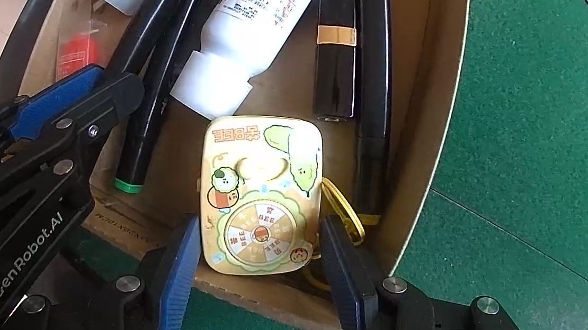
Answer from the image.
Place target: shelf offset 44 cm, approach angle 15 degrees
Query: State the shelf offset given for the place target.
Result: 44 cm
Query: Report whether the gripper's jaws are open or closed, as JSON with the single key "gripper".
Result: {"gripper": "open"}
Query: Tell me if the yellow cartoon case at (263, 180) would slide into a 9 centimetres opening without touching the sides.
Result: yes
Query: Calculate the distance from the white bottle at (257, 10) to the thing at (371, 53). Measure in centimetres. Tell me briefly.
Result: Roughly 4.8 centimetres in a straight line.
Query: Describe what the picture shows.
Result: A robot gripper reaches over a cardboard box on a green surface, with its jaws on either side of a yellow cartoon-decorated case that lies among black pens and a white bottle.
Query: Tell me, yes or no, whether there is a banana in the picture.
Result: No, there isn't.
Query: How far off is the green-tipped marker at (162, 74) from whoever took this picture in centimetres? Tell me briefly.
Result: 14.7 centimetres, roughly.
